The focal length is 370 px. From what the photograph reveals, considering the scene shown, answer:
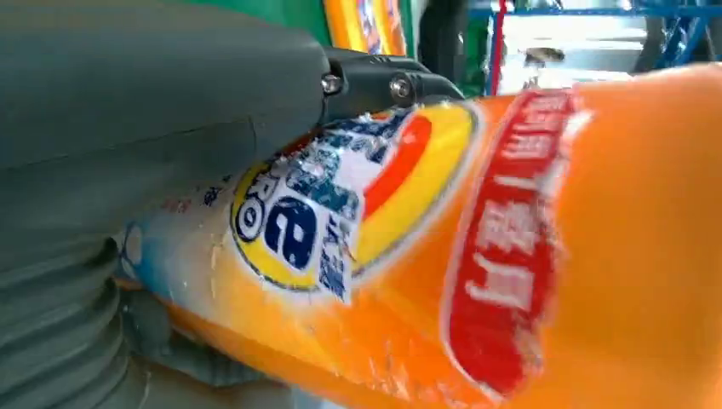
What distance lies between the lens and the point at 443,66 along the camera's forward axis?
109.1 centimetres

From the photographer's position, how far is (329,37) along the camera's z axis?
22.77 inches
